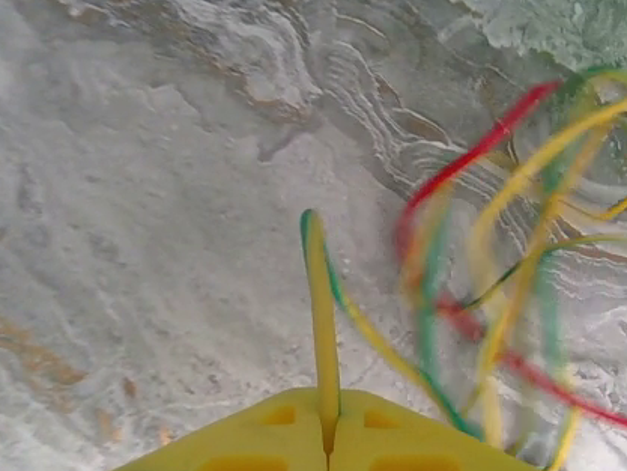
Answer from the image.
The scene depth at point (x=623, y=197) is 16.7cm.
The scene depth at point (x=582, y=256) is 16.5cm.
The scene depth at point (x=516, y=66) is 16.0cm.
The scene depth at point (x=530, y=72) is 16.1cm.
The scene depth at point (x=86, y=364) is 13.7cm.
The scene depth at point (x=355, y=416) is 8.2cm.
Point (x=576, y=9) sits 16.4cm from the camera.
The actual distance between point (x=86, y=364) and point (x=530, y=72) is close to 13.7cm.
